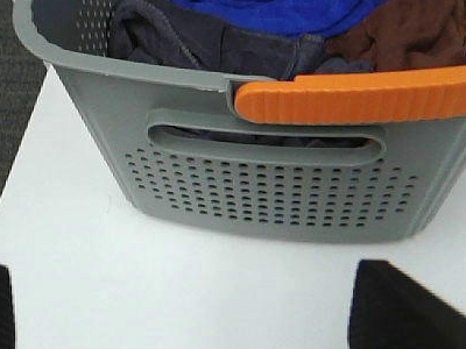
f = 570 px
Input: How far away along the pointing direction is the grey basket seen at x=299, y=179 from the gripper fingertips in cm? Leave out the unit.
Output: 19.8
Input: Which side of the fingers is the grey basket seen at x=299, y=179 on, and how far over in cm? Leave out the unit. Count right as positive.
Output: 7.1
